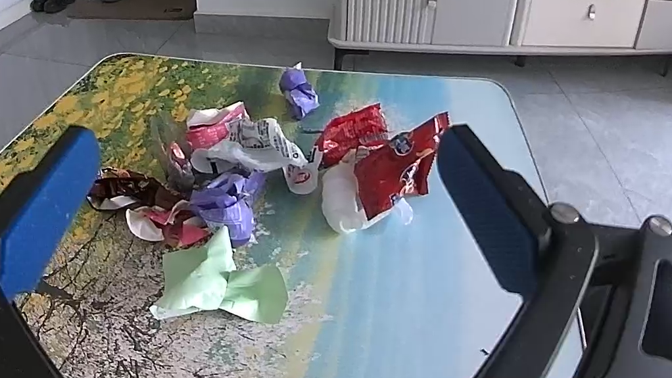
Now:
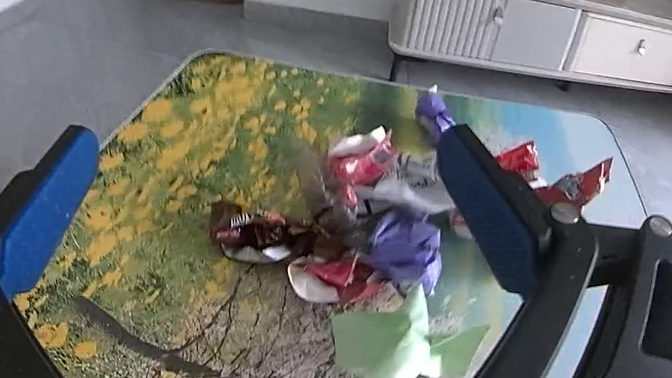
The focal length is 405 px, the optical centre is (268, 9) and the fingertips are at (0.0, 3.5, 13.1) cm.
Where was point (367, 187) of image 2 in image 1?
[206, 148]
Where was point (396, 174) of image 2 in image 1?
[230, 137]
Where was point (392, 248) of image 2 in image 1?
[205, 194]
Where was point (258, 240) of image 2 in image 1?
[111, 192]
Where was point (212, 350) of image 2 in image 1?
[69, 278]
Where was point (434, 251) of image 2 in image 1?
[238, 197]
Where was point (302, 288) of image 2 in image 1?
[137, 229]
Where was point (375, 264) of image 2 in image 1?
[192, 209]
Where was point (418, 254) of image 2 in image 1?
[219, 197]
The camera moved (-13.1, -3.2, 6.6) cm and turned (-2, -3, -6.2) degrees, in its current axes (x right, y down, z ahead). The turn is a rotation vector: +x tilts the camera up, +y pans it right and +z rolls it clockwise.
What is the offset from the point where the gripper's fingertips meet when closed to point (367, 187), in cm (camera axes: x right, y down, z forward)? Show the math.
Match in image 1: (206, 148)
Lens distortion: too large to triangulate
Depth ≈ 29.6 cm
Right of the camera ≈ 8.0 cm
Down from the camera ≈ 14.3 cm
From the fingertips = (right, down, depth) - fingertips = (8.0, 14.3, 29.6) - (0.0, 3.5, 13.1) = (8.0, 10.8, 16.5) cm
Between the fingers? no
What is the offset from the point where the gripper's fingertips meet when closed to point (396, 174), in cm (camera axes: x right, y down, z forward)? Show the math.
Match in image 1: (230, 137)
Lens distortion: too large to triangulate
Depth ≈ 29.3 cm
Right of the camera ≈ 10.3 cm
Down from the camera ≈ 13.2 cm
From the fingertips = (right, down, depth) - fingertips = (10.3, 13.2, 29.3) - (0.0, 3.5, 13.1) = (10.3, 9.7, 16.2) cm
Between the fingers? no
